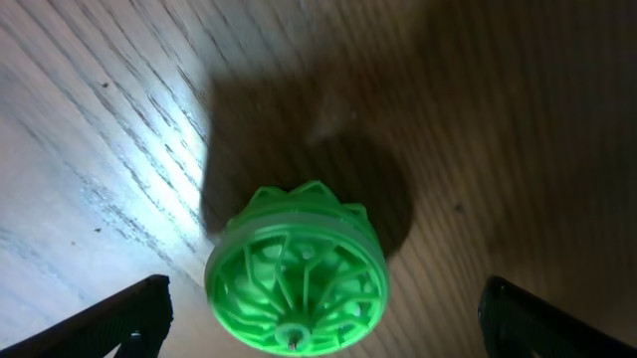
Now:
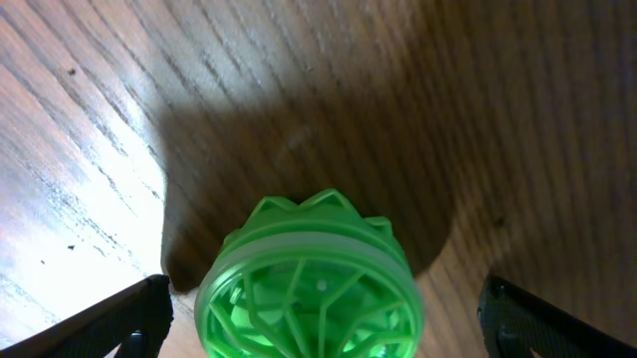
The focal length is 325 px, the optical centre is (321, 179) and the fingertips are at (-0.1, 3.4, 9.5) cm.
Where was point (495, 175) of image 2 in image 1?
[449, 168]
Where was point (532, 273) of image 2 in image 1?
[486, 251]
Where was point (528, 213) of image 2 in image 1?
[479, 200]
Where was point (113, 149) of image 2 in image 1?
[136, 147]
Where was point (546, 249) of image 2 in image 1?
[496, 230]
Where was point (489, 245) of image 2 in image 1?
[448, 227]
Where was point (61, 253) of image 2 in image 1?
[88, 235]
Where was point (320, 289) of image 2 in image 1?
[304, 258]
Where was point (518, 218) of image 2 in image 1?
[471, 204]
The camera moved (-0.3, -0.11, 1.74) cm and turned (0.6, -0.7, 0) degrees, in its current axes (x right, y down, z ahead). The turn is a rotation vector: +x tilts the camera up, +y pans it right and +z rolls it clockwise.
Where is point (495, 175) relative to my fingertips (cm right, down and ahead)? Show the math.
In image 1: (449, 168)
Lens distortion: small
Corrected for the turn = (449, 168) rotated by (-0.6, 0.7, 0) degrees = (454, 171)
Shift in x = 454 - 495 = -41 px
Pixels from centre = 454 - 321 = 133 px
Depth = (focal length * move right - pixels from centre * move ahead) / shift = (325 * (-0.3) - 133 * 1.74) / (-41) = (-97.5 - 231.42) / (-41) = -328.92 / (-41) = 8.0 cm
Right of the camera = (x - centre x) * depth / focal length = (495 - 321) * 8.0 / 325 = 4.3 cm
Down from the camera = (y - centre y) * depth / focal length = (175 - 179) * 8.0 / 325 = -0.1 cm
Offset = (right, down, depth) - fingertips = (4.3, -0.1, 8.0) - (-0.1, 3.4, 9.5) = (4.4, -3.5, -1.5) cm
Between the fingers? no
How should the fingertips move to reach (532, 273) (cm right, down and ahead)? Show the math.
In image 1: (486, 251)
Lens distortion: small
Corrected for the turn = (486, 251) rotated by (-0.6, 0.7, 0) degrees = (491, 255)
Shift in x = 491 - 532 = -41 px
Pixels from centre = 491 - 321 = 170 px
Depth = (focal length * move right - pixels from centre * move ahead) / shift = (325 * (-0.3) - 170 * 1.74) / (-41) = (-97.5 - 295.8) / (-41) = -393.3 / (-41) = 9.6 cm
Right of the camera = (x - centre x) * depth / focal length = (532 - 321) * 9.6 / 325 = 6.2 cm
Down from the camera = (y - centre y) * depth / focal length = (273 - 179) * 9.6 / 325 = 2.8 cm
Offset = (right, down, depth) - fingertips = (6.2, 2.8, 9.6) - (-0.1, 3.4, 9.5) = (6.3, -0.6, 0.1) cm
Between the fingers? no
